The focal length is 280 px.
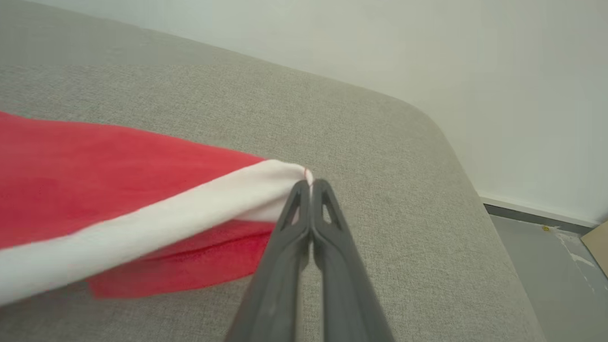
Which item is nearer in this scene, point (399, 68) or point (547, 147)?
point (399, 68)

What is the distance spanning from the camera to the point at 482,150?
0.637 metres

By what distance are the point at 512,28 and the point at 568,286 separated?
65.7cm

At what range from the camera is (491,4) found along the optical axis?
45.2 centimetres

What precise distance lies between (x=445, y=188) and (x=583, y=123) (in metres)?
0.567

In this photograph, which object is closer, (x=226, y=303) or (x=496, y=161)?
(x=226, y=303)

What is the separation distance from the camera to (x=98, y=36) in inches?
12.57

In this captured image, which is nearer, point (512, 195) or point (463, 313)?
point (463, 313)

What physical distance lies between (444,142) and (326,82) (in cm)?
19.5

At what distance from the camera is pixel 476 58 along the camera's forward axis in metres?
0.508

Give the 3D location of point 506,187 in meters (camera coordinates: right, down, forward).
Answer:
(0.548, 0.044, 0.706)

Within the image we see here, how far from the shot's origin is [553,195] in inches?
28.26

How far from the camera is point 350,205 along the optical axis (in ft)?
0.750

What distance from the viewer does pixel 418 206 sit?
0.253 m

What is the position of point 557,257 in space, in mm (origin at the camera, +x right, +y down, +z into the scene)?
(720, 244, 711)

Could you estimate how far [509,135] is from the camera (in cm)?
60.6

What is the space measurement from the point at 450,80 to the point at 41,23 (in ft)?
2.052

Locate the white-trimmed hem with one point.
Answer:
(230, 199)
